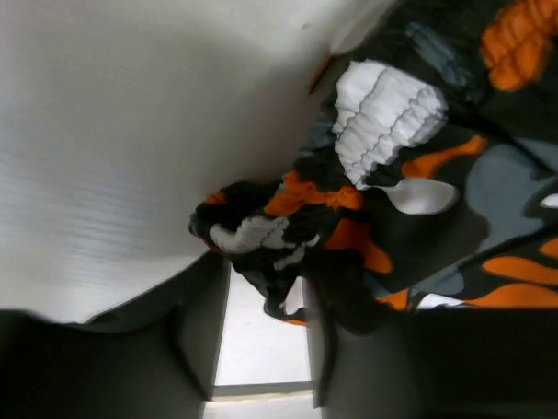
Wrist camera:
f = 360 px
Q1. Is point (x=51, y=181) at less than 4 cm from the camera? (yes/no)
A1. no

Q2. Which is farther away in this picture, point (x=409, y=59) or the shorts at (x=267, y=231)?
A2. shorts at (x=267, y=231)

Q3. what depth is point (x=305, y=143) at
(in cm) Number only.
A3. 9.6

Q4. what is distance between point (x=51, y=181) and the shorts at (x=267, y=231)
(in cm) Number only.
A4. 6.5

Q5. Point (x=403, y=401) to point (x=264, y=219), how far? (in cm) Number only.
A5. 7.0

